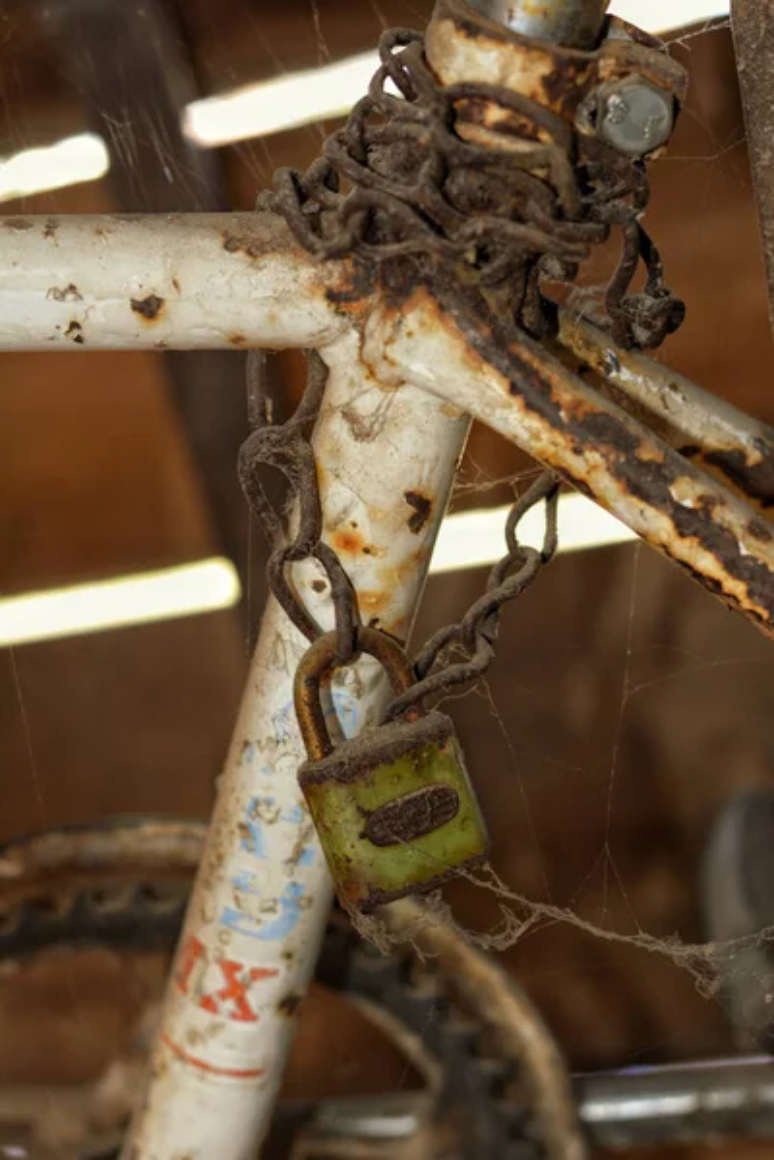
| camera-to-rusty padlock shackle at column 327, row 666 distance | 45.9 centimetres |
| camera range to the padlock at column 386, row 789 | 45.0 centimetres |
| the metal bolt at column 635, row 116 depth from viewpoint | 41.2 centimetres |
